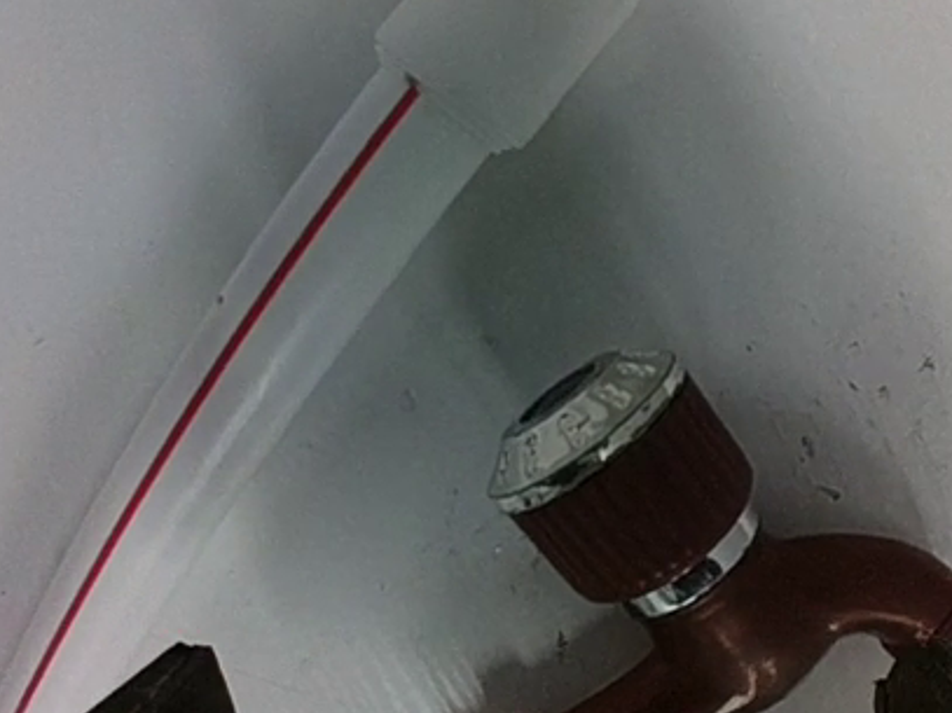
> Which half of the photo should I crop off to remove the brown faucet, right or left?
right
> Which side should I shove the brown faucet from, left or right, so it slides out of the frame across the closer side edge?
left
